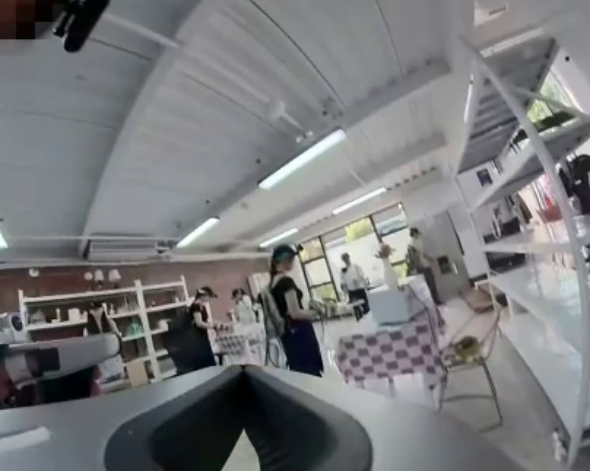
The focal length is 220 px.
Operator: I'd like the distance from the camera to the point at (x=127, y=315). [m] Roughly is fine. Answer in a sentence.
Robot: The point at (x=127, y=315) sits about 2.9 metres away.
Operator: Distance of the point at (x=284, y=169) from the lens in m? Roughly is fine. Tell me briefly.
Robot: Maybe 2.6 metres.
Operator: Give me the range from the camera to the point at (x=184, y=223). [m] Roughly is fine. Tell me briefly.
Robot: Roughly 3.8 metres from the viewpoint.
Operator: Which one is more distant from the lens: the point at (x=67, y=219) or the point at (x=286, y=218)? Tell me briefly.
Robot: Looks like the point at (x=286, y=218).
